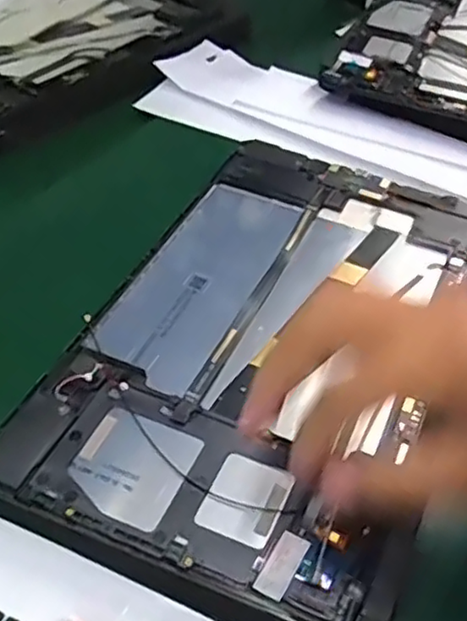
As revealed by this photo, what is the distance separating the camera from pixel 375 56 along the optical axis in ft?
1.50

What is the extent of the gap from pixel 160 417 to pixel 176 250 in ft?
0.32

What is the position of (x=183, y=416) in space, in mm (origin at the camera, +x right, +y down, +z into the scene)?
(-19, 42, 267)

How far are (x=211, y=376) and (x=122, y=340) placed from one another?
4.3 centimetres

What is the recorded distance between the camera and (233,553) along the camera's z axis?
230 millimetres

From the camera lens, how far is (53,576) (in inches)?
9.87

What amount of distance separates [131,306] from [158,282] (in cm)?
1.9

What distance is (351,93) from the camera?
1.490 ft

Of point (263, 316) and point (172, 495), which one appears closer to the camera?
point (172, 495)

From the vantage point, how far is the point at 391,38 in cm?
47.7

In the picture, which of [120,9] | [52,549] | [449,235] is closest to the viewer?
[52,549]

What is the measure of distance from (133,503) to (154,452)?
0.02 metres

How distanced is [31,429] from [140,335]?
0.198 feet

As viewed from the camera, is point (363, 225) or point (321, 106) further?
point (321, 106)

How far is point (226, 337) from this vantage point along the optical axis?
0.29 metres

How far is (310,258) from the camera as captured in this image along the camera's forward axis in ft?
1.08

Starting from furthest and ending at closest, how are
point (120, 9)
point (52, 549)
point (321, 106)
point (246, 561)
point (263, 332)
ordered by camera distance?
point (120, 9)
point (321, 106)
point (263, 332)
point (52, 549)
point (246, 561)

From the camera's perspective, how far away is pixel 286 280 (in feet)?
1.05

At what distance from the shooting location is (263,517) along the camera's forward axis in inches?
9.34

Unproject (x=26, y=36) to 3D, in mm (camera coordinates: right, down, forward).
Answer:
(-146, -197, 497)

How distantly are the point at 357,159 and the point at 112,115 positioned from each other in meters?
0.17

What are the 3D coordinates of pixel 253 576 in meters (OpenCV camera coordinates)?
(0.007, 0.091, 0.224)

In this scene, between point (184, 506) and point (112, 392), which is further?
point (112, 392)
